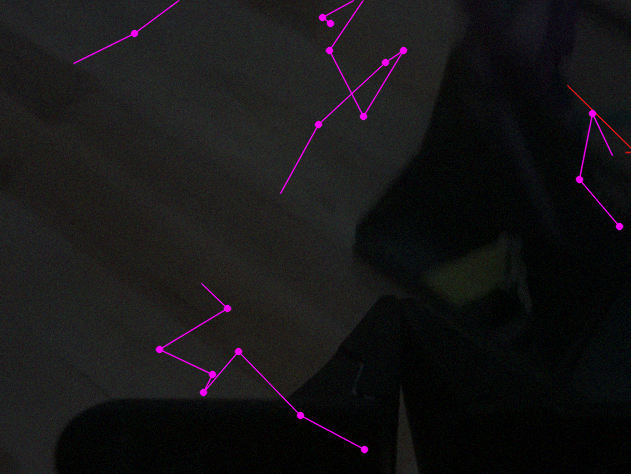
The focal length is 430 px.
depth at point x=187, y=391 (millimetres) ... 211
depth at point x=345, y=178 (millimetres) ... 238
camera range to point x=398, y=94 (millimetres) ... 252
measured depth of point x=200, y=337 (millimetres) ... 218
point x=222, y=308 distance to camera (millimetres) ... 221
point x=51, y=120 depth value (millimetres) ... 260
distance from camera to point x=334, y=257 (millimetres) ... 225
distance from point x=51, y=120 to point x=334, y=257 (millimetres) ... 182
